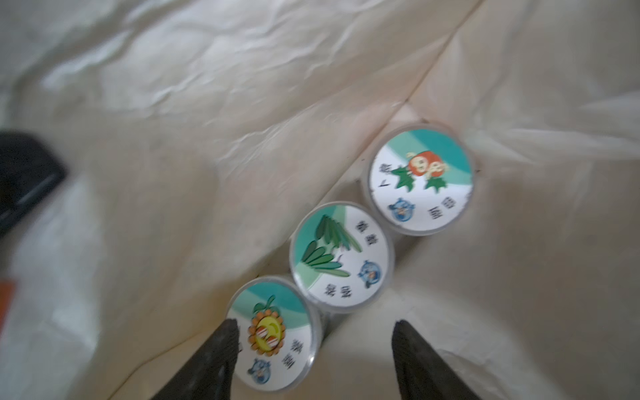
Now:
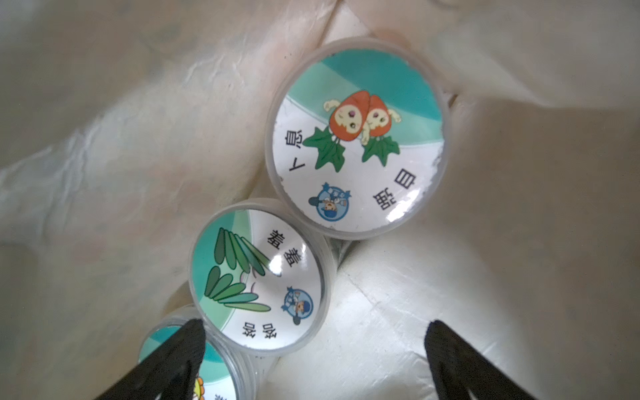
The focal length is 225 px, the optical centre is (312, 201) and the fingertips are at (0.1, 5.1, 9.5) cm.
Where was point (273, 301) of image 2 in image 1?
[353, 269]
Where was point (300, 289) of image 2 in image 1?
[373, 262]
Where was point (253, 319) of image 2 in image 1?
[335, 282]
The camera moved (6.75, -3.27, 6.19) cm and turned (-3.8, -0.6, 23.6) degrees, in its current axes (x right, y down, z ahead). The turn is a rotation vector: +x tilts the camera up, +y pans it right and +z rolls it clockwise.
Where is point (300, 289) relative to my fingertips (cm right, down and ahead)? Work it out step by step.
Match in image 1: (373, 262)
Lens distortion: small
Without the rotation = (373, 262) rotated by (3.8, 0.6, -23.6) degrees = (391, 217)
Disparity in x = 391 − 300 = 91 px
Pixels from centre = 391 − 312 = 79 px
Depth = (focal length × move right − pixels from centre × move ahead) / disparity = (225 × 6.75 − 79 × 6.19) / 91 = (1518.75 − 489.01) / 91 = 1029.74 / 91 = 11.3 cm
Right of the camera ≈ -0.6 cm
Down from the camera ≈ 4.1 cm
From the fingertips = (right, down, depth) − fingertips = (-0.6, 4.1, 11.3) − (0.1, 5.1, 9.5) = (-0.7, -1.0, 1.8) cm
Would the fingertips close on that exact spot? no
